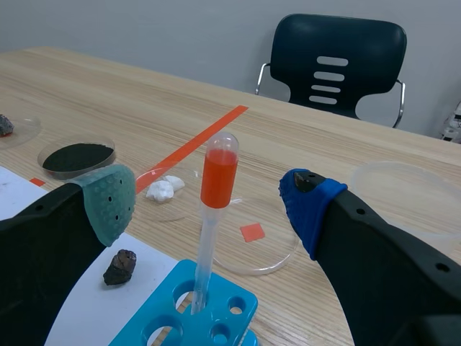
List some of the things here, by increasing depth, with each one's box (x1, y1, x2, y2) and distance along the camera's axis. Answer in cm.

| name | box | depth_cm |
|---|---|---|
| plastic pipette | [191, 132, 238, 314] | 10.0 |
| blue tube rack | [109, 260, 258, 346] | 14.0 |
| white paper sheet | [45, 234, 177, 346] | 20.6 |
| dark rock | [103, 249, 136, 285] | 21.9 |
| clear petri dish | [214, 198, 300, 275] | 25.6 |
| red paper square | [240, 223, 265, 242] | 27.6 |
| white cotton ball | [146, 180, 174, 203] | 30.0 |
| white paper sheet | [0, 167, 47, 221] | 30.4 |
| clear petri dish | [138, 164, 202, 222] | 30.4 |
| white cotton ball | [164, 175, 185, 192] | 31.7 |
| orange tape strip | [30, 178, 45, 187] | 32.1 |
| clear petri dish | [351, 161, 461, 254] | 32.7 |
| clear petri dish | [37, 134, 116, 180] | 35.6 |
| black powder | [42, 143, 114, 172] | 35.6 |
| orange tape strip | [136, 105, 248, 194] | 38.0 |
| dark rock | [0, 114, 14, 137] | 39.1 |
| clear petri dish | [0, 115, 41, 150] | 41.3 |
| black chair | [256, 14, 407, 128] | 103.8 |

